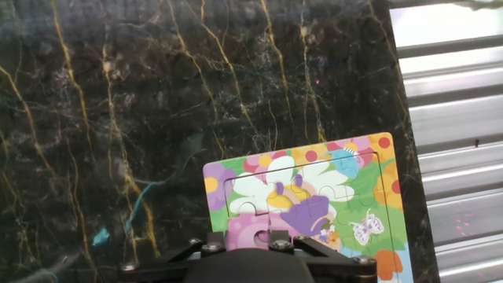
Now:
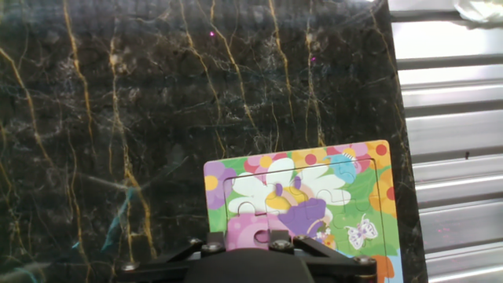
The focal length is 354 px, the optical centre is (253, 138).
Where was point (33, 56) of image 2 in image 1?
[28, 69]
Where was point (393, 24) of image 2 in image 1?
[391, 11]
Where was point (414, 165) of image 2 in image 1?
[420, 156]
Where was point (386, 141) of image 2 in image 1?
[389, 134]
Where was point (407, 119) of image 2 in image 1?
[410, 109]
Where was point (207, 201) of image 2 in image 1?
[209, 203]
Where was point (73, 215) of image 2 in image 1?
[78, 222]
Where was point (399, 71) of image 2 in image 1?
[400, 60]
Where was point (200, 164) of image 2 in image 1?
[199, 166]
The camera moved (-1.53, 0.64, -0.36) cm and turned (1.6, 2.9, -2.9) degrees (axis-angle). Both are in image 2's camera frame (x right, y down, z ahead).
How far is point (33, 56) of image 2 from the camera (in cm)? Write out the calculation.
Same point in image 1: (28, 69)
Lens distortion: small
Corrected for the turn = (28, 69) rotated by (-1.6, -2.9, 2.9) degrees = (7, 65)
Shift in x = 7 - 33 = -26 px
Pixels from centre = 7 - 253 = -246 px
Depth = (focal length * move right - pixels from centre * move ahead) / shift = (354 * (-1.53) - (-246) * (-0.36)) / (-26) = (-541.62 - 88.56) / (-26) = -630.18 / (-26) = 24.2 cm
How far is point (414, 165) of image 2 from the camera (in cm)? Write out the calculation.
Same point in image 1: (420, 156)
Lens distortion: small
Corrected for the turn = (420, 156) rotated by (-1.6, -2.9, 2.9) degrees = (398, 173)
Shift in x = 398 - 414 = -16 px
Pixels from centre = 398 - 253 = 145 px
Depth = (focal length * move right - pixels from centre * move ahead) / shift = (354 * (-1.53) - 145 * (-0.36)) / (-16) = (-541.62 - (-52.2)) / (-16) = -489.42 / (-16) = 30.6 cm
